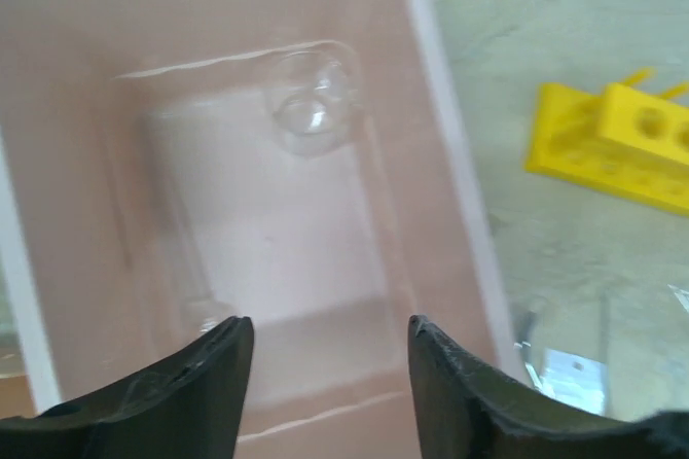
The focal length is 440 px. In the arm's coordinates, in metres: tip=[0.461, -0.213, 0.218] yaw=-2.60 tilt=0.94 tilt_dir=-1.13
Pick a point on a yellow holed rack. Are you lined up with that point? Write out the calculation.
Yellow holed rack: at (631, 144)
Going straight down, the gripper lands at: (304, 308)
Offset right in the picture ≈ 0.208 m
Offset up in the picture ≈ 0.111 m
Picture right, in the arm's axes = (cos(yaw), sin(yaw)) = (cos(-2.60), sin(-2.60)) = (-0.857, -0.516)
Picture up, in the arm's axes = (-sin(yaw), cos(yaw)) = (0.516, -0.857)
Move = offset right × picture right + offset up × picture up = 0.208 × (-0.857, -0.516) + 0.111 × (0.516, -0.857) = (-0.121, -0.202) m
Goal = tip + move = (0.461, -0.213) + (-0.121, -0.202) = (0.340, -0.415) m
Length of the move = √((-0.121)² + (-0.202)²) = 0.235 m
Lined up (within 0.02 m)? 0.235 ≥ 0.02, so no
